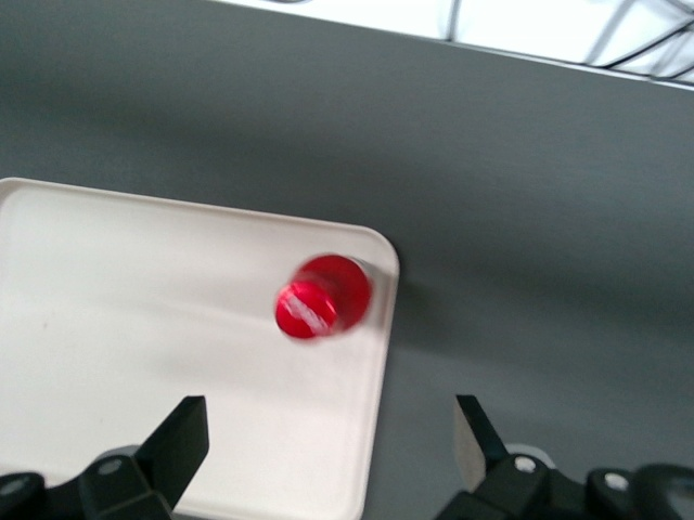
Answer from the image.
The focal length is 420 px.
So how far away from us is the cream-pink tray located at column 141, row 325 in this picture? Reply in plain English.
From the viewpoint of this photo, the cream-pink tray located at column 141, row 325 is 37.7 cm away.
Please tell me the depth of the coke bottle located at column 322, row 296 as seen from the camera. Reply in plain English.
The camera sees the coke bottle located at column 322, row 296 at a depth of 20.8 cm.
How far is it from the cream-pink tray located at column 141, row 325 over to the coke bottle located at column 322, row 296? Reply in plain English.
The coke bottle located at column 322, row 296 lies at a distance from the cream-pink tray located at column 141, row 325 of about 24.7 cm.
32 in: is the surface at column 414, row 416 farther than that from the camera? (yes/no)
no
